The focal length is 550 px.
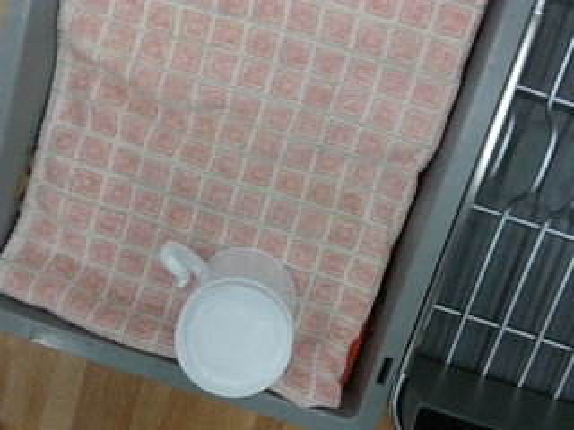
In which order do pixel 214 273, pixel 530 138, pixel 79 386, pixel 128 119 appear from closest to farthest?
pixel 214 273
pixel 128 119
pixel 530 138
pixel 79 386

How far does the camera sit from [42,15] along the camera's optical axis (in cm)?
34.4

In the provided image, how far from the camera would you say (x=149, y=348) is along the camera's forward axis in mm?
369

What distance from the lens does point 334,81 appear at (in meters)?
0.356

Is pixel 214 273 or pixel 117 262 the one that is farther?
pixel 117 262

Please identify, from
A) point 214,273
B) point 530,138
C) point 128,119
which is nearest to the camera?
point 214,273

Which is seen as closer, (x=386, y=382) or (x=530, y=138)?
(x=386, y=382)

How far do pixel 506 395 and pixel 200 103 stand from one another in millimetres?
305

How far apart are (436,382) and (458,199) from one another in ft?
0.429

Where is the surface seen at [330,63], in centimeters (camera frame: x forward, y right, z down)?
(35.5, 2.2, -9.7)

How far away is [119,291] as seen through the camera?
0.385m

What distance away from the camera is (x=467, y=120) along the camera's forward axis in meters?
0.333

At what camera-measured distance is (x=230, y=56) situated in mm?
357

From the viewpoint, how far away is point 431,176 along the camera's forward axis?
1.184 ft

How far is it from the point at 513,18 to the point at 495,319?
234mm

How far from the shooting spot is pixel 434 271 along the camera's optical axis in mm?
352

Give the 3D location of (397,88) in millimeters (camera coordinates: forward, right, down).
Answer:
(354, 65, -81)

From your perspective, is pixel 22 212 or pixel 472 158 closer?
pixel 472 158

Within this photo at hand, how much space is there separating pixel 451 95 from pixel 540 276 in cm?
18.0

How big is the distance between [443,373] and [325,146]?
191mm

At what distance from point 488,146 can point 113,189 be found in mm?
247

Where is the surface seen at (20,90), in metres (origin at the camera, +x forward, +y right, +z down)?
(0.348, -0.174, -0.078)

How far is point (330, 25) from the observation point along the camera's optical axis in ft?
1.138
